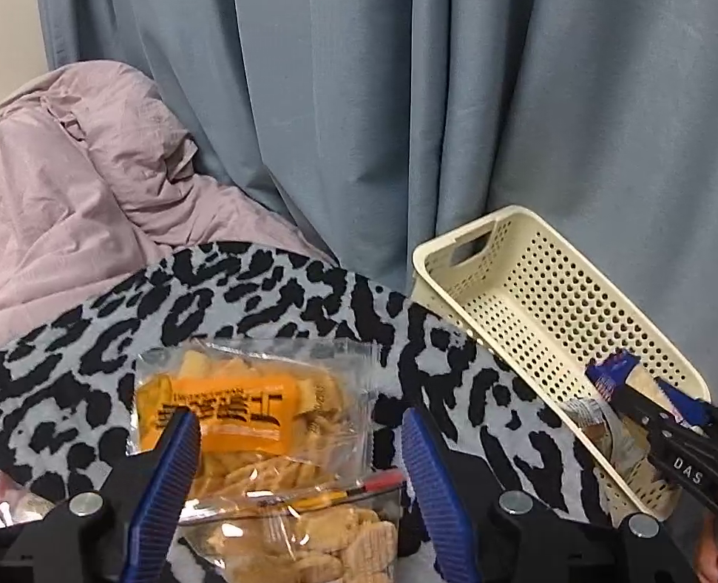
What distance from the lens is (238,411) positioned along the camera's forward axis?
178mm

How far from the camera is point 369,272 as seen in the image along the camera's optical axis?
1.593ft

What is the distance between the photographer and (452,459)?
94mm

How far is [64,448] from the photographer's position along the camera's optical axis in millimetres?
212

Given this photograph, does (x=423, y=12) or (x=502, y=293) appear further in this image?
(x=502, y=293)

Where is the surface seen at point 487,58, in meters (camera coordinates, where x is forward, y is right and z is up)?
(0.321, 0.108, 0.186)

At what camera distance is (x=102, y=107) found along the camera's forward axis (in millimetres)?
749

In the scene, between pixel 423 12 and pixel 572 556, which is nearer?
pixel 572 556

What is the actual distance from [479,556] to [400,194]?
390 mm

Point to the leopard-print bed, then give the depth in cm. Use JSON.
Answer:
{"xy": [7, 416], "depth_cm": 21.9}

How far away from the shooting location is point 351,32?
34.3 centimetres

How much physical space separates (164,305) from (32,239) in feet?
1.365

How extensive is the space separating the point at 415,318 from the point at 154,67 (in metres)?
0.721

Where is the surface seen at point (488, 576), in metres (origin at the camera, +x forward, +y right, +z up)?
(0.063, 0.023, -0.047)

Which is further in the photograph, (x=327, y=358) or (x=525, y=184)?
(x=525, y=184)

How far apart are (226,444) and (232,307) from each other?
0.536 ft

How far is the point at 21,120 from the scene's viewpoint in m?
0.653

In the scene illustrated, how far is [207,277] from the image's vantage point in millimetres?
346
